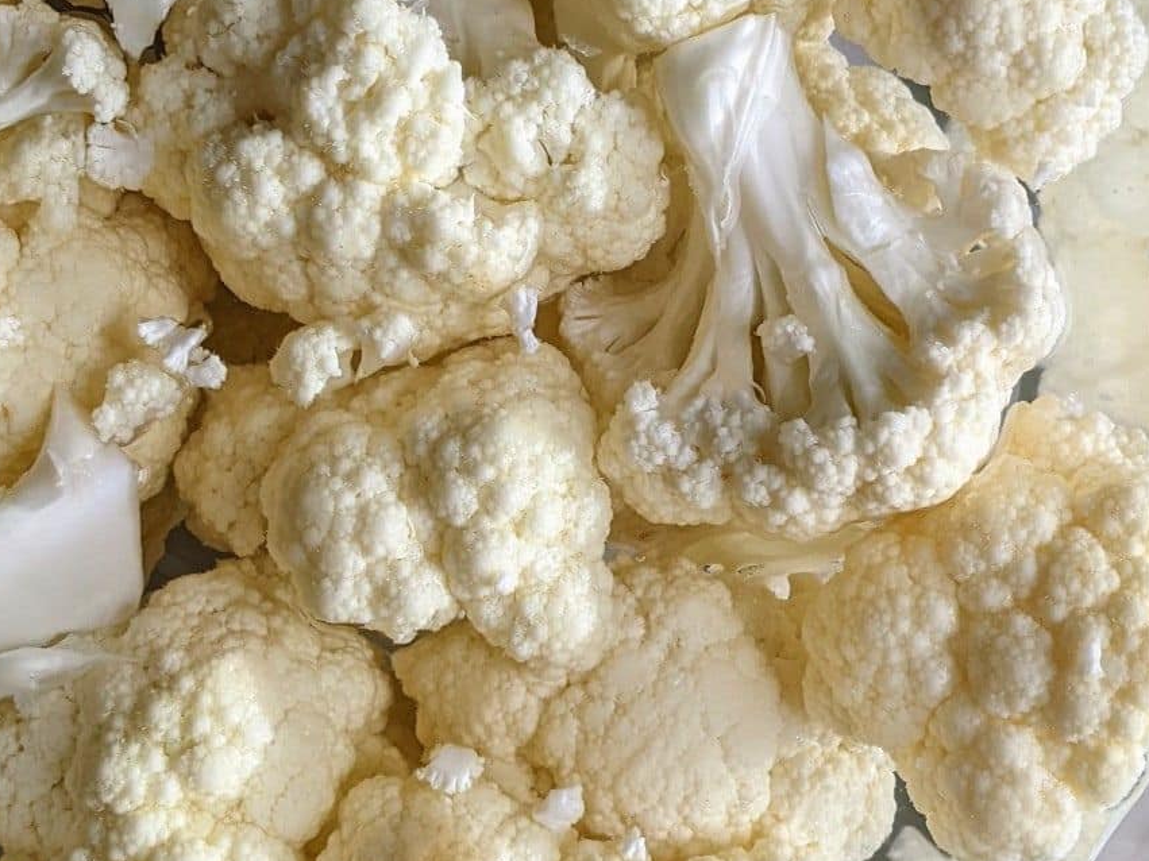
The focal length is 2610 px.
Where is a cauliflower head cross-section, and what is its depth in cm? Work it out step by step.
Pixel: (808, 311)
Edge pixels: (774, 531), (786, 34)
Size in pixels = sqrt((786 - 774)^2 + (531 - 34)^2) = 497 px
True size: about 5.8 cm
Distance from the camera = focal length * true size / size in pixels = 2610 * 5.8 / 497 = 30.5 cm
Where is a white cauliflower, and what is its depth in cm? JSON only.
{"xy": [393, 123], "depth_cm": 29.2}
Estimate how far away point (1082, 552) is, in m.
0.298
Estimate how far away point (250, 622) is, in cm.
31.2
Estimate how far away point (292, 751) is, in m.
0.309
